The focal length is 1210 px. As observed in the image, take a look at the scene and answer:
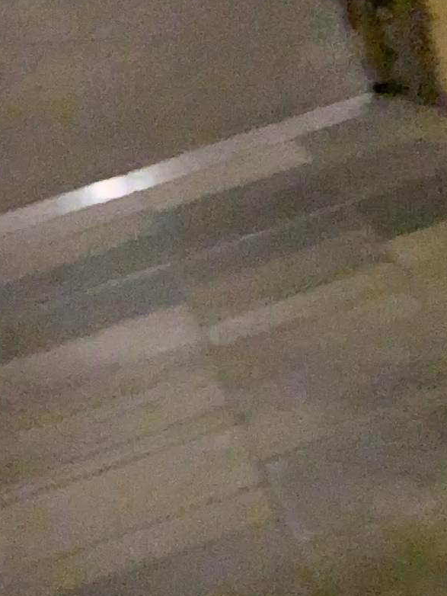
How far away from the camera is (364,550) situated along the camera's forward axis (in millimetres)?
1853

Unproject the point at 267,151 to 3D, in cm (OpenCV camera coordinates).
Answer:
(12, -41, 339)

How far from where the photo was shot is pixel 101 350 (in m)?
2.64

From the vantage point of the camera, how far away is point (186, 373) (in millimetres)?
2457

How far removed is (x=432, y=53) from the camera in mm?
3272

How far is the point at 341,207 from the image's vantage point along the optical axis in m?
2.94

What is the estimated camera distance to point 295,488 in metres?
2.03

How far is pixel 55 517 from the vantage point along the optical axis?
2149 millimetres

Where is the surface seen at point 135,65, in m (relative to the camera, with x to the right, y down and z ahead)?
(-0.31, -0.83, 4.40)

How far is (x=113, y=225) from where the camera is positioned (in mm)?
3231

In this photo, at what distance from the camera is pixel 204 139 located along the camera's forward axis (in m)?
3.61
